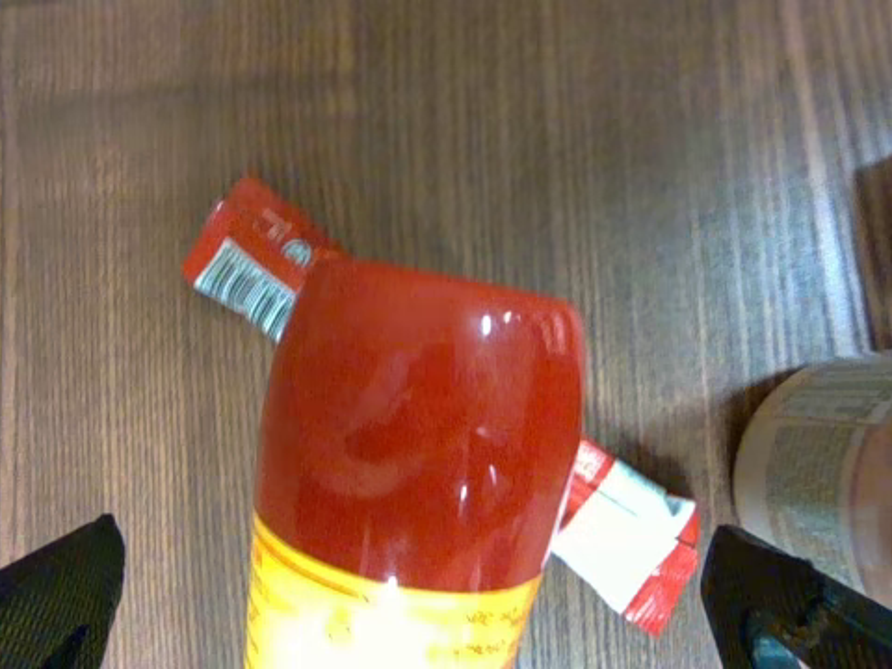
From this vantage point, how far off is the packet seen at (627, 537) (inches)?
5.6 inches

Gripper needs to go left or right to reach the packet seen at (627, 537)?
right

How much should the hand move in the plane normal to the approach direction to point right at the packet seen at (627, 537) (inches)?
right by 2.0 inches / down by 1.3 inches

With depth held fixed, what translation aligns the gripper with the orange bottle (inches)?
right by 0.1 inches / up by 1.0 inches

